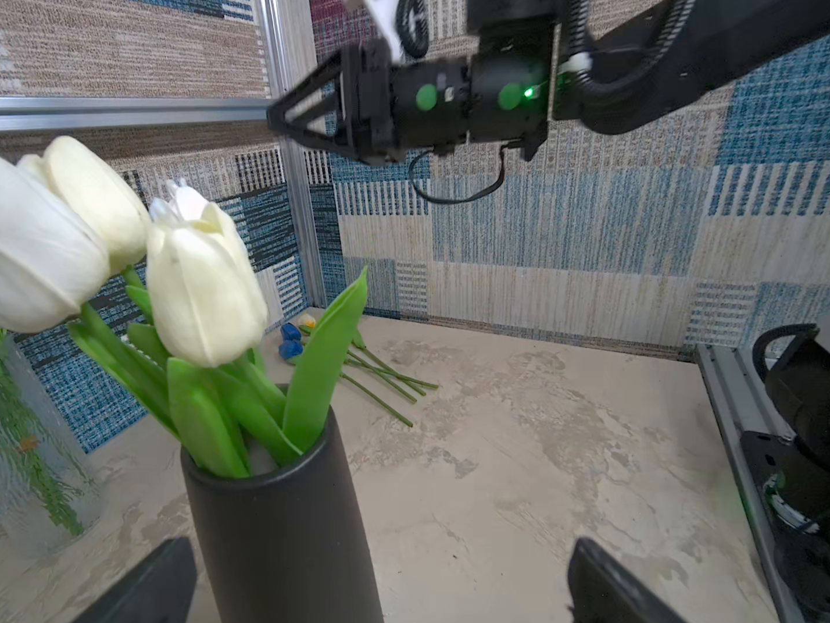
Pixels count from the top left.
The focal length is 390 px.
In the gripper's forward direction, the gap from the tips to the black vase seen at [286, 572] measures 5 centimeters.
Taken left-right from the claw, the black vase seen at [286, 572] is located 4 centimeters to the left.
